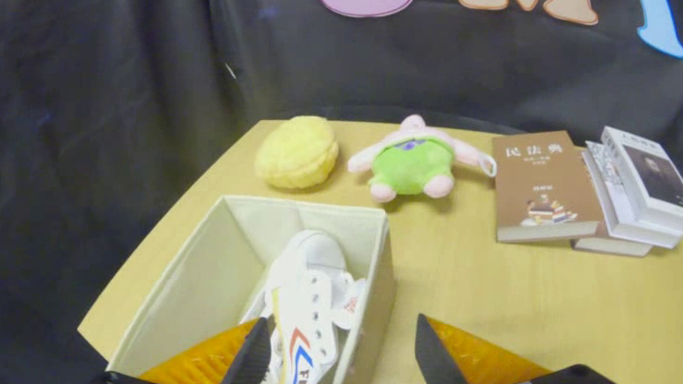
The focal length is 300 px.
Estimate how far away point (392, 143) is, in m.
0.464
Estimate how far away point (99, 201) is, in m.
0.542
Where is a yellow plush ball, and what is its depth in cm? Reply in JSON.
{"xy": [296, 153], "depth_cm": 50.9}
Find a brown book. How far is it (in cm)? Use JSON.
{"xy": [544, 187], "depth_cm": 41.8}
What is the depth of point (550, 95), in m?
0.605
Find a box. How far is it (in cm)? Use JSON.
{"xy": [184, 282], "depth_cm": 27.0}
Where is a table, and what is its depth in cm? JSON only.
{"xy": [562, 309], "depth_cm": 31.7}
